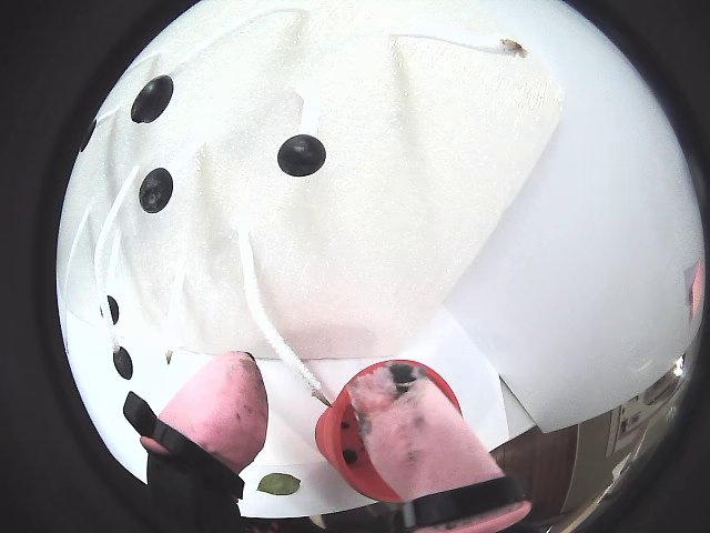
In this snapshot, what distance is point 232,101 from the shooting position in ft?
0.48

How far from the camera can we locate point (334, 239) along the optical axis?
0.15m

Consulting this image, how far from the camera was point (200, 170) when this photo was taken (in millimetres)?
147

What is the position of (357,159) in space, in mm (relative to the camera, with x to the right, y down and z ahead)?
(13, -51, 147)

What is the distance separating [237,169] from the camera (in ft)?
0.48

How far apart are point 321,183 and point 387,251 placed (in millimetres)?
36

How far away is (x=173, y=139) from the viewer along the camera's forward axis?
0.15 metres

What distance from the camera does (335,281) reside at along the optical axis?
0.476 feet

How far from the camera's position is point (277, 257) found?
14.6cm

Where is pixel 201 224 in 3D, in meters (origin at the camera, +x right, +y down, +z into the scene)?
(-0.047, -0.025, 0.147)

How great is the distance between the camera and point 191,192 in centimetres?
14.7

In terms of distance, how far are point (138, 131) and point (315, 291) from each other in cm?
9.3

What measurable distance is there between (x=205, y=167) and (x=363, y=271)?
2.84 inches
